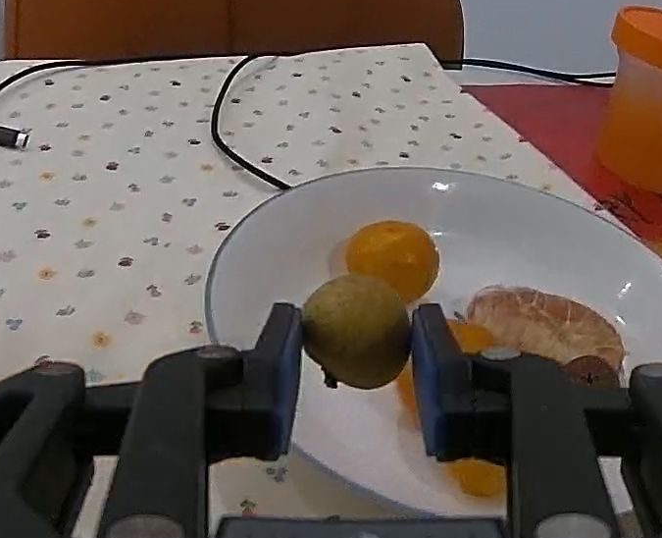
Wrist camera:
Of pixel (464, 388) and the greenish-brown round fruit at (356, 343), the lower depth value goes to pixel (464, 388).
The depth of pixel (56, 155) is 15.4 inches.
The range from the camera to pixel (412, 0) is 28.2 inches.
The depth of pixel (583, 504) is 2.7 inches.
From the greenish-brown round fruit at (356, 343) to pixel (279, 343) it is 1.0 inches.
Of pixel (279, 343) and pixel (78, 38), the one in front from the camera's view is pixel (279, 343).
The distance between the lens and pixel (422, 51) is 23.2 inches.
